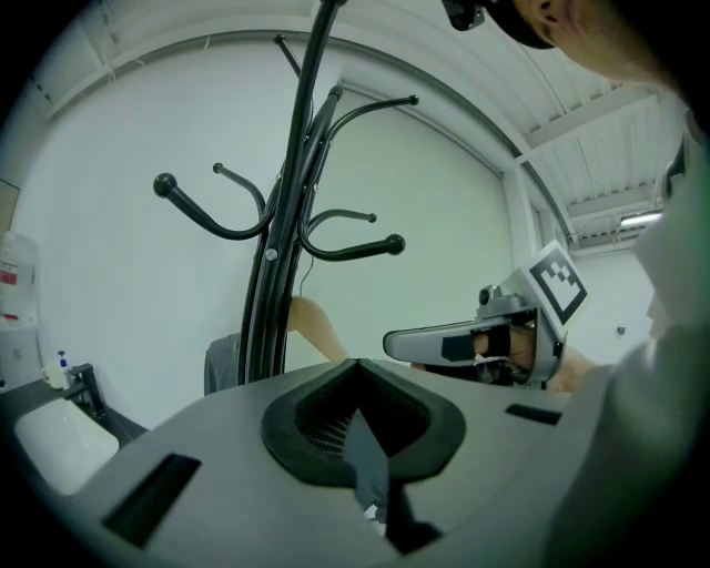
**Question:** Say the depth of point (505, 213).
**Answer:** About 1.139 metres

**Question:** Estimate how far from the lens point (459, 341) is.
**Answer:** About 0.116 metres

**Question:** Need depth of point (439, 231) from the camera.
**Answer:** About 0.844 metres

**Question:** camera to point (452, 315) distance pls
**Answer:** About 0.841 metres

